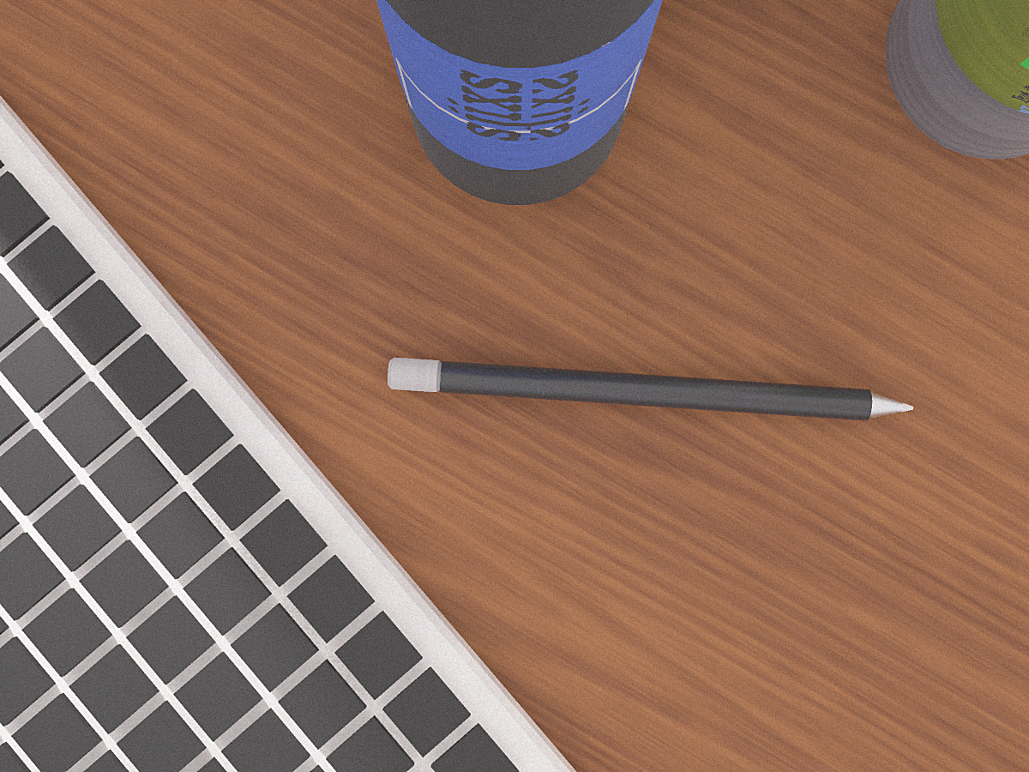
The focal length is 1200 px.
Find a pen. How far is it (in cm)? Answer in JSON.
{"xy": [640, 389], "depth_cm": 32.2}
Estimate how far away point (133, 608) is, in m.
0.309
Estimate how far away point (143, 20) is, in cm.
33.7
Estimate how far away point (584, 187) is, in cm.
33.4
